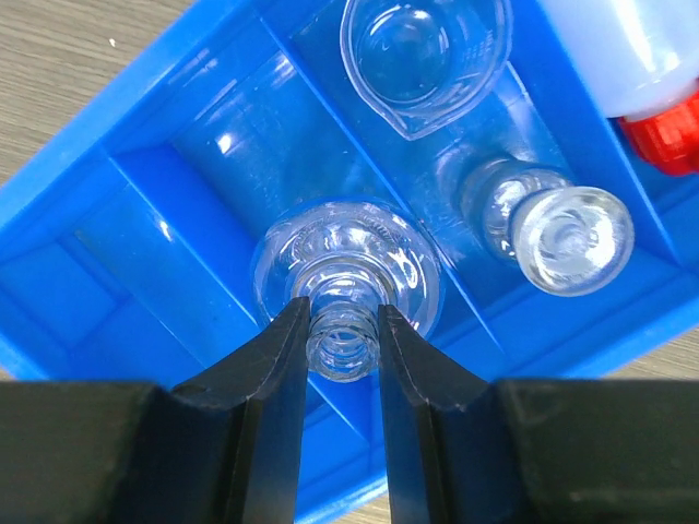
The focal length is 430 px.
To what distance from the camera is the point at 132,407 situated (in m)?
0.04

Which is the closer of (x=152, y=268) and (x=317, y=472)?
(x=317, y=472)

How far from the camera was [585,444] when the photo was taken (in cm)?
3.1

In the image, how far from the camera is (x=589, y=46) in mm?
161

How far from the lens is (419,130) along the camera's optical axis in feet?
0.51

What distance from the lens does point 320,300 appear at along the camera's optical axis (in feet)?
0.48

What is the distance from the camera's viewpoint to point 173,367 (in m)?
0.25

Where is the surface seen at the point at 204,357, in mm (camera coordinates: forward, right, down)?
(270, -93, 61)

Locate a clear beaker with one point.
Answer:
[426, 55]

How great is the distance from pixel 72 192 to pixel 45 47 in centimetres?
9.5

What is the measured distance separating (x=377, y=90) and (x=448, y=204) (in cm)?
7.1

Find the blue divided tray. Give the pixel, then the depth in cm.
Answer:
(98, 284), 23.9 cm

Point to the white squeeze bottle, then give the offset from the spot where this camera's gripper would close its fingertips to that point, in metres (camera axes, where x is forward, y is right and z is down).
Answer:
[644, 55], offset (0.009, 0.113, -0.095)

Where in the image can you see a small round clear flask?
(345, 268)

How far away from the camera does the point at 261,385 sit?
7.6 cm

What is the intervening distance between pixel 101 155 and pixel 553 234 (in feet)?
0.55

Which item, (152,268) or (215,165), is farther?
(152,268)

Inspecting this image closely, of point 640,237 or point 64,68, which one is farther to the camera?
point 64,68

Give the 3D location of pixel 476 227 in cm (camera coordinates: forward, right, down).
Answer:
(19.9, 5.8, -1.6)

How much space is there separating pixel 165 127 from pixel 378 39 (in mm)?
109

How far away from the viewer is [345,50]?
14.7 cm
